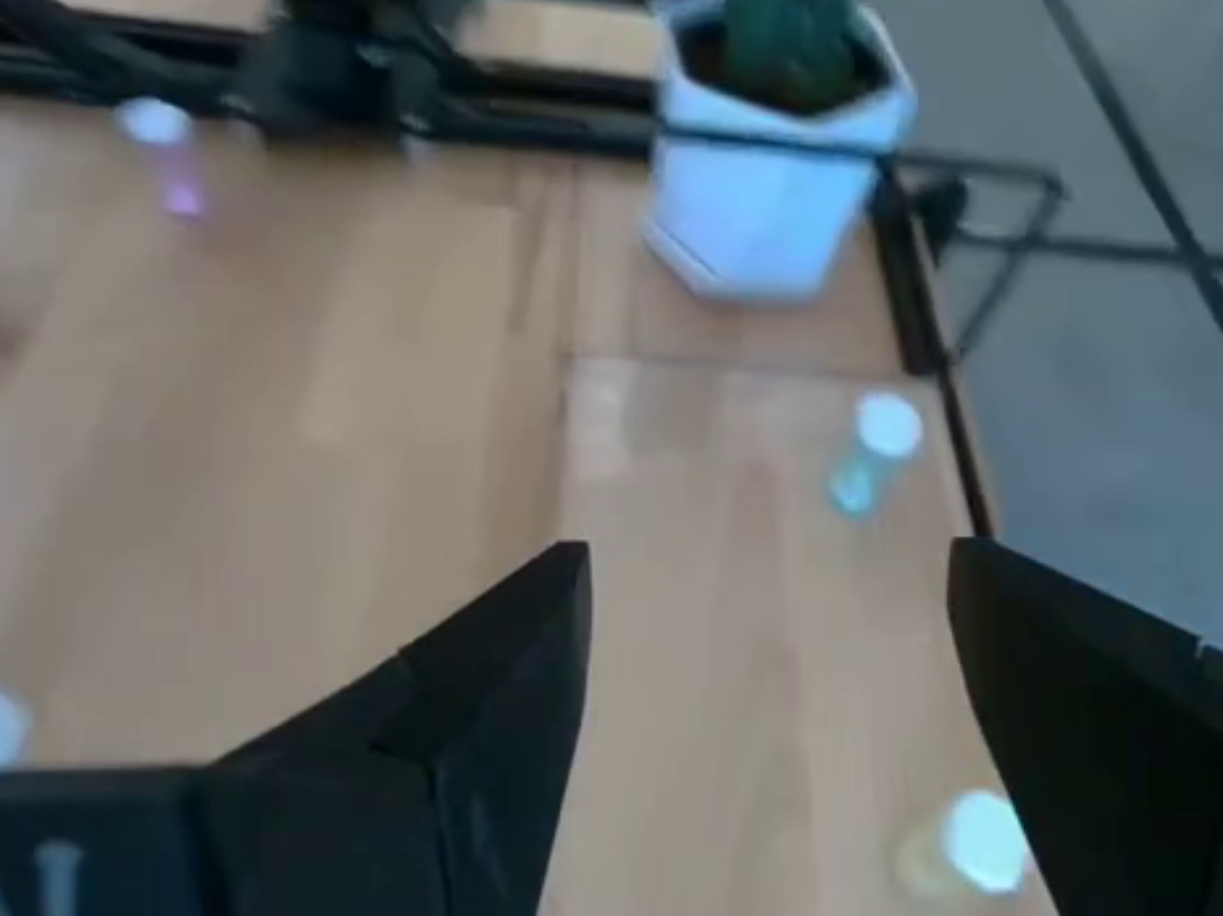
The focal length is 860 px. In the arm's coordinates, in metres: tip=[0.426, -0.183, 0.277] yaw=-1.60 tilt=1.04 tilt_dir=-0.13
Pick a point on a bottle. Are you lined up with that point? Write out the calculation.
Bottle: at (885, 417)
Spot straight below the gripper: below the picture
Error right in the picture ≈ 0.094 m
Error up in the picture ≈ 0.175 m
Picture right, in the arm's axes = (cos(yaw), sin(yaw)) = (cos(-1.60), sin(-1.60)) = (-0.029, -1.000)
Picture up, in the arm's axes = (-sin(yaw), cos(yaw)) = (1.000, -0.029)
Move = error right × picture right + error up × picture up = 0.094 × (-0.029, -1.000) + 0.175 × (1.000, -0.029) = (0.172, -0.099) m
Target = tip + move = (0.426, -0.183) + (0.172, -0.099) = (0.598, -0.282) m
Distance to move = √(0.172² + (-0.099)²) = 0.198 m
Lined up (within 0.02 m)? 0.198 ≥ 0.02, so no
